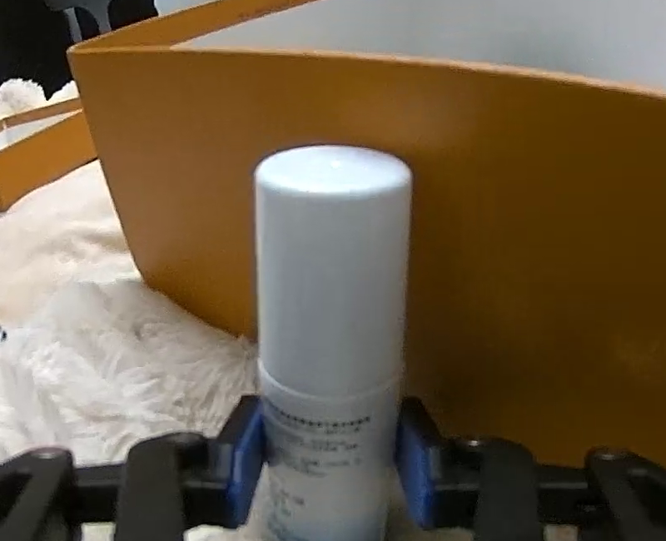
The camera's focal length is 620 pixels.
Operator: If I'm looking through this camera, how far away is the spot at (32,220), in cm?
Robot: 42.9
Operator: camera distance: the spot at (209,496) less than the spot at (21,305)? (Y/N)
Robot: Y
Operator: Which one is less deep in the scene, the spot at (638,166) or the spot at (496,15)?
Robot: spot at (638,166)
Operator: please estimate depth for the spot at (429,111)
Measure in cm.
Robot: 11.7
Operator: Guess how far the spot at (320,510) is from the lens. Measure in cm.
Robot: 12.4
